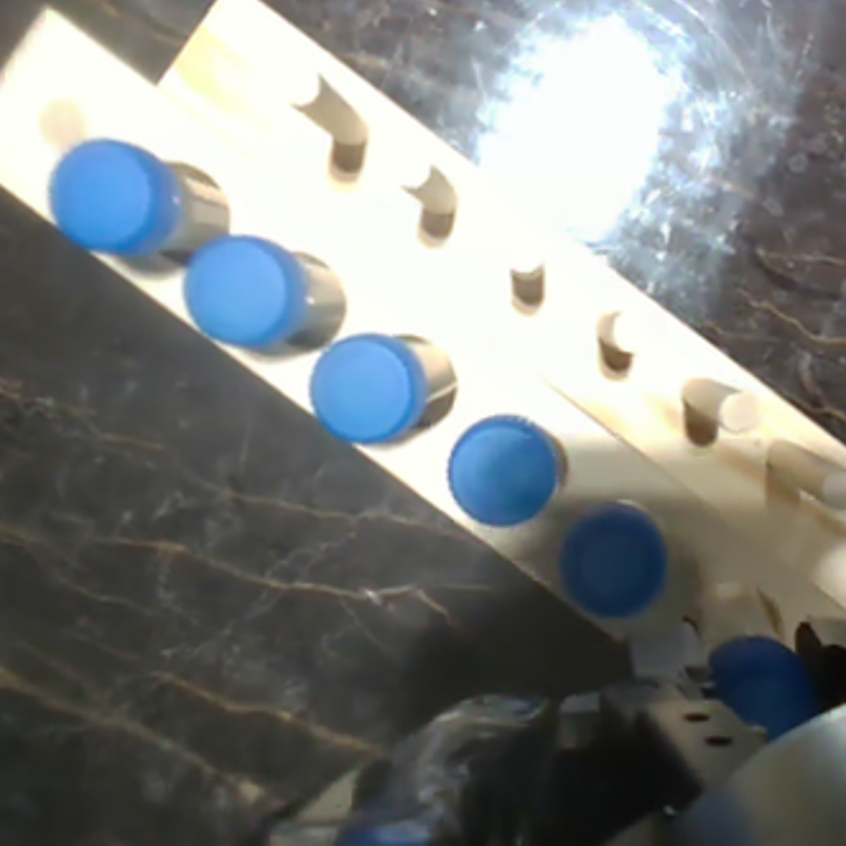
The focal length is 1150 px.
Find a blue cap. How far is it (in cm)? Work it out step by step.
Location: (113, 184)
Edges: (114, 141), (114, 253)
Size in the image = 253 − 141 = 112 px
Real size ≈ 2.0 cm
Depth = focal length × real size ÷ size in the image = 1150 × 2.0 ÷ 112 = 20.5 cm
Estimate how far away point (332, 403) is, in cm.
21.3
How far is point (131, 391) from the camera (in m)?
0.325
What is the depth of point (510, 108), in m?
0.316
